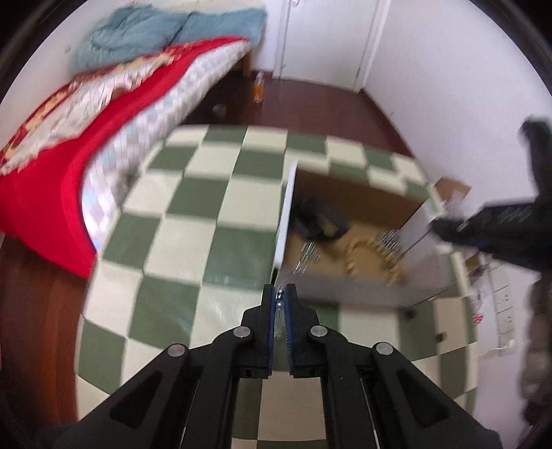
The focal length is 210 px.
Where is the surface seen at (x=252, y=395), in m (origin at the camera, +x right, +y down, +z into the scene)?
(-0.025, 0.156, 0.160)

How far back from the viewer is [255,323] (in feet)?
0.26

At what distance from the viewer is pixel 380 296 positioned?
0.619 feet

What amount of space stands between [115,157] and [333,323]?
0.44 meters

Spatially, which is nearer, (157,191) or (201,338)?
(201,338)

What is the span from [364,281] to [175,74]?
78.1 centimetres

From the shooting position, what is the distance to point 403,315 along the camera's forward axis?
0.22 meters

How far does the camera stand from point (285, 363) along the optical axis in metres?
0.18

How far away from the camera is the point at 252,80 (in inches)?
65.14

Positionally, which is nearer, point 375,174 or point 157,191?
point 157,191

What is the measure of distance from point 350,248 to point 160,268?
0.756 ft

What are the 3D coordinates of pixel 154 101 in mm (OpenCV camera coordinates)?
(-322, -347, 402)

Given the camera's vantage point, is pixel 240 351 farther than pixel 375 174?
No

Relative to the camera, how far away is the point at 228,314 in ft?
0.66

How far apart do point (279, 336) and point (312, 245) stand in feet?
0.37

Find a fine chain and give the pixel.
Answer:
(280, 306)

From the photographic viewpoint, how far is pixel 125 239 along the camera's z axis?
22.7 centimetres

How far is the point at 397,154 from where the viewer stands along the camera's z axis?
4.097ft
